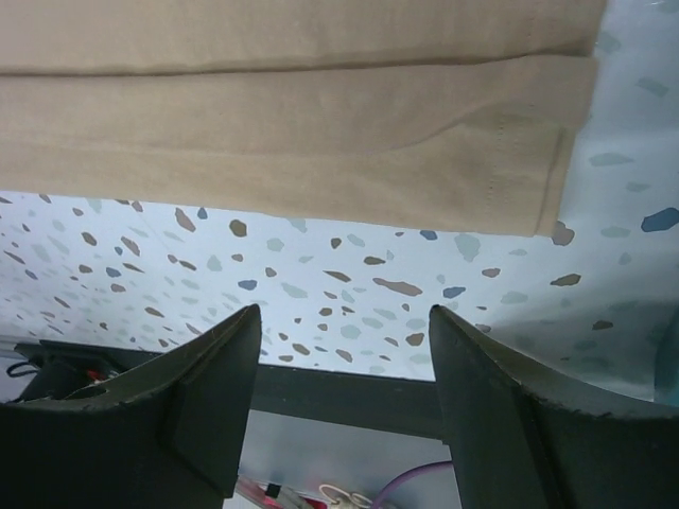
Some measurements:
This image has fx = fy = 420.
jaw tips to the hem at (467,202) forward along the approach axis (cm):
6.6
